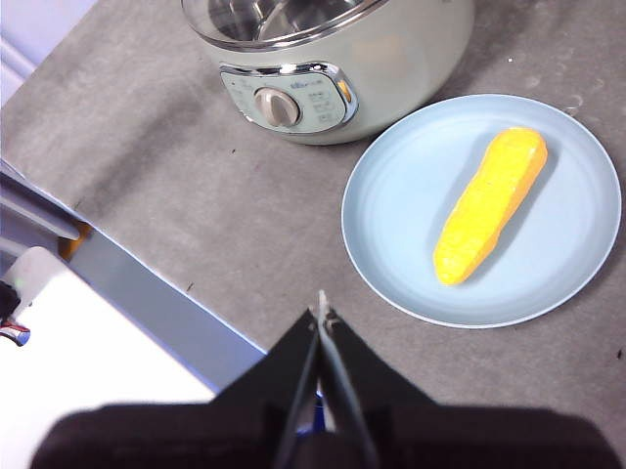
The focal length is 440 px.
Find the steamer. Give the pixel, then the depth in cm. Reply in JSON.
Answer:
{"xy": [391, 59], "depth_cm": 33.9}

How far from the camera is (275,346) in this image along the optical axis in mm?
102

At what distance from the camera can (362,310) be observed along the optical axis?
0.351m

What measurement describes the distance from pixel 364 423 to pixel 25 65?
155.5 cm

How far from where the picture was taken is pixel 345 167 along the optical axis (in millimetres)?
421

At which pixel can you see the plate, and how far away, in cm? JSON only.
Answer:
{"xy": [391, 216], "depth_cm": 37.4}

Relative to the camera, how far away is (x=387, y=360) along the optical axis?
0.327 m

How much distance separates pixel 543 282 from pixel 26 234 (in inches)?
64.09

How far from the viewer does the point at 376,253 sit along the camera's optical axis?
0.359 meters

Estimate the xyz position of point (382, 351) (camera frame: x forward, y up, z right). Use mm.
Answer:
(331, -89, 47)

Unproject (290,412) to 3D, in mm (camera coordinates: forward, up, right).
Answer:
(78, -32, -5)

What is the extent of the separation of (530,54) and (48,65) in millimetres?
716

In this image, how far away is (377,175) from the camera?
15.43 inches

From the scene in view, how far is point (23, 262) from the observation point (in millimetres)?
517

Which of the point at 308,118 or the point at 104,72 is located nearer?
the point at 308,118

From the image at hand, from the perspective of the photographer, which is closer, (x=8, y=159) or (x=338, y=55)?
(x=338, y=55)

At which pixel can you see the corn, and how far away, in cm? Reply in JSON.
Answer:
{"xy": [491, 204], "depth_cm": 31.3}

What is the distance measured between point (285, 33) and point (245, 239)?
22.4 centimetres

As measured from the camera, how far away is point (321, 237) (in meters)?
0.395

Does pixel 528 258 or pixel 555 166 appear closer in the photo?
pixel 528 258
